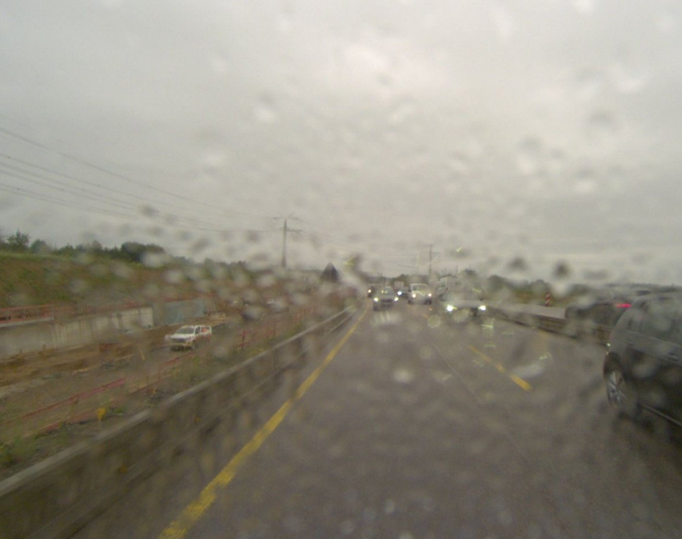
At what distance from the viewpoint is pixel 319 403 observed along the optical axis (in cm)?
763

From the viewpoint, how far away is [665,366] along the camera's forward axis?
4474mm

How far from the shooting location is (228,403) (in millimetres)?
6738

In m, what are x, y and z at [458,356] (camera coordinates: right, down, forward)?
(2.82, 2.04, 11.84)

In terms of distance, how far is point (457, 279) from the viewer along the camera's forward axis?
50397mm

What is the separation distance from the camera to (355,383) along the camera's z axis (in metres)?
9.23

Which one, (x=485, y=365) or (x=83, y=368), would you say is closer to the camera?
(x=485, y=365)

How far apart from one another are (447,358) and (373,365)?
1.84 metres

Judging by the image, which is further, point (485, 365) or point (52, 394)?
point (52, 394)

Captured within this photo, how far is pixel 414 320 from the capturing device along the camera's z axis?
24322 millimetres

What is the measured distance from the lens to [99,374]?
32.8 meters

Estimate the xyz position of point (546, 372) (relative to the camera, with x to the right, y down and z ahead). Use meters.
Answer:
(3.95, 1.94, 9.39)

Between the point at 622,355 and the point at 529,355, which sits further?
the point at 529,355

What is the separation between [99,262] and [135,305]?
44.9 feet

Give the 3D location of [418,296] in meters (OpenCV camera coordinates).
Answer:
(7.48, 2.49, 47.27)

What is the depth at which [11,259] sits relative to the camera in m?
57.8

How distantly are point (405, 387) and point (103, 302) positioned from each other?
60.5 meters

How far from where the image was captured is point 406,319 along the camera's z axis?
25.8 metres

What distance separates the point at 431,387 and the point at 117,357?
31.0 metres

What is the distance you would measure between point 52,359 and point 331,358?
33.7 m

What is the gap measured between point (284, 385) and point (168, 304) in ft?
223

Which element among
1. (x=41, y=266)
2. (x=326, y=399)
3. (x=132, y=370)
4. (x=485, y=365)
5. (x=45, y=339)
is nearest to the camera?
(x=326, y=399)

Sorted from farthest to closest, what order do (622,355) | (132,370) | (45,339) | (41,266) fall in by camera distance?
(41,266), (45,339), (132,370), (622,355)
